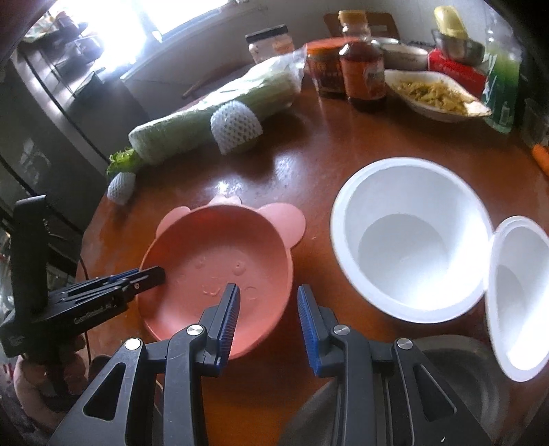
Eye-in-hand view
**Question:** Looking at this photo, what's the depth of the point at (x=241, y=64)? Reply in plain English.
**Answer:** The distance between the lens and the point at (x=241, y=64) is 87.8 cm.

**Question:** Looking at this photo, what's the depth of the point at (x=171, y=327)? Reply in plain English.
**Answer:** The distance between the lens and the point at (x=171, y=327) is 14.9 cm.

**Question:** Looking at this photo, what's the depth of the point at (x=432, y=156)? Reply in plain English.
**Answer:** The distance between the lens and the point at (x=432, y=156) is 17.5 cm.

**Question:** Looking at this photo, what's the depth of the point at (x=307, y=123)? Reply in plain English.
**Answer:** The distance between the lens and the point at (x=307, y=123) is 26.5 cm.

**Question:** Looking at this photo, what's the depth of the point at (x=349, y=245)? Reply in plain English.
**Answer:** The distance between the lens and the point at (x=349, y=245) is 11.1 cm.

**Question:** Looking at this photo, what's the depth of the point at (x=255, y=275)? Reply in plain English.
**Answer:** The distance between the lens and the point at (x=255, y=275) is 16.3 cm.

